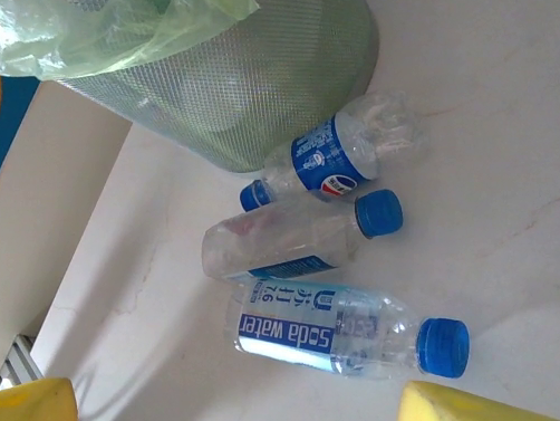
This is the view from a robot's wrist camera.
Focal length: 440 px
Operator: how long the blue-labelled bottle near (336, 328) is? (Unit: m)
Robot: 0.161
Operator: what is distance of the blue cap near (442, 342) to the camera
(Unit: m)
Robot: 0.235
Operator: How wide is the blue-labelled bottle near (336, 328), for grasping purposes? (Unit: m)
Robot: 0.052
